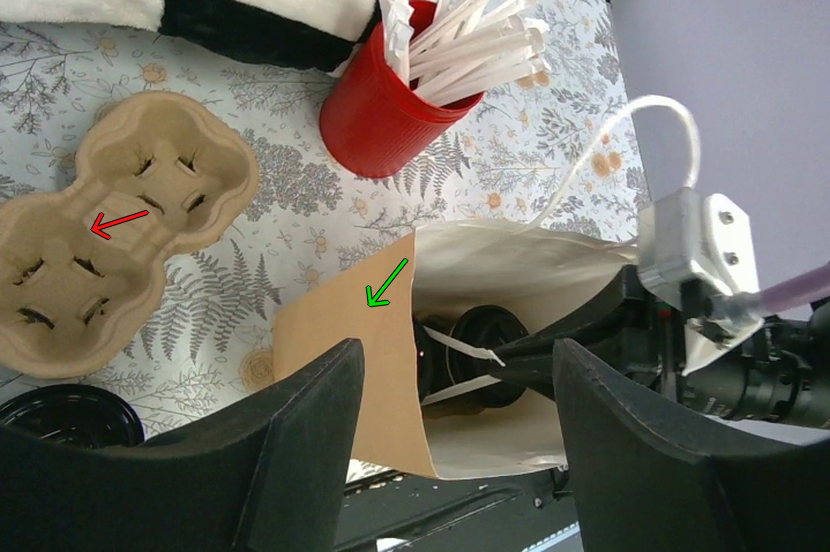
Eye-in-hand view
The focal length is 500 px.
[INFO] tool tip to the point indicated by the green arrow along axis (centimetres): 7
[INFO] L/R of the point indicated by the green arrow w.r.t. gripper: left
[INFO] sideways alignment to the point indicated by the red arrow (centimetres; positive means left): 25
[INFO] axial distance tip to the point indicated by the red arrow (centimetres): 15
